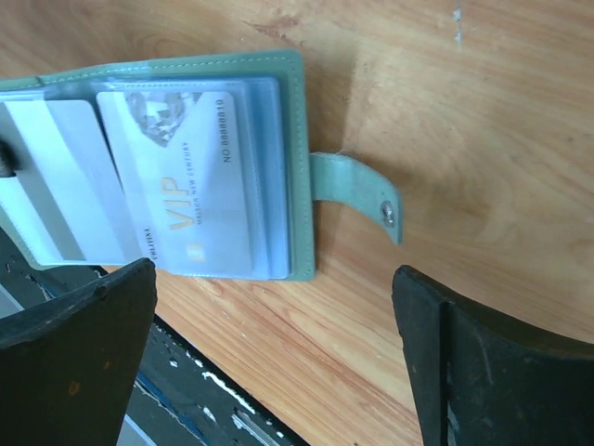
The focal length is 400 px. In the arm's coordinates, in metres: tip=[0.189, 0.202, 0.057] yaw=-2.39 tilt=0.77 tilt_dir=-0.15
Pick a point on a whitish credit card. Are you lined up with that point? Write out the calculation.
Whitish credit card: at (171, 130)
Going straight down, the gripper lands at: (327, 235)
Gap right in the picture ≈ -0.043 m
Gap up in the picture ≈ 0.049 m
Picture right, in the arm's axes = (cos(yaw), sin(yaw)) = (cos(-2.39), sin(-2.39)) = (-0.731, -0.683)
Picture up, in the arm's axes = (-sin(yaw), cos(yaw)) = (0.683, -0.731)
Move = gap right × picture right + gap up × picture up = -0.043 × (-0.731, -0.683) + 0.049 × (0.683, -0.731) = (0.065, -0.006) m
Target = tip + move = (0.189, 0.202) + (0.065, -0.006) = (0.254, 0.196) m
Distance to move = √(0.065² + (-0.006)²) = 0.065 m
Lined up (within 0.02 m)? 0.065 ≥ 0.02, so no
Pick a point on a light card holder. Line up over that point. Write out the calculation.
Light card holder: at (251, 83)
Going straight down, the gripper lands at: (327, 235)
Gap right in the picture ≈ -0.012 m
Gap up in the picture ≈ 0.066 m
Picture right, in the arm's axes = (cos(yaw), sin(yaw)) = (cos(-2.39), sin(-2.39)) = (-0.731, -0.683)
Picture up, in the arm's axes = (-sin(yaw), cos(yaw)) = (0.683, -0.731)
Move = gap right × picture right + gap up × picture up = -0.012 × (-0.731, -0.683) + 0.066 × (0.683, -0.731) = (0.054, -0.040) m
Target = tip + move = (0.189, 0.202) + (0.054, -0.040) = (0.243, 0.162) m
Distance to move = √(0.054² + (-0.040)²) = 0.067 m
Lined up before the move (within 0.02 m)? 0.067 ≥ 0.02, so no
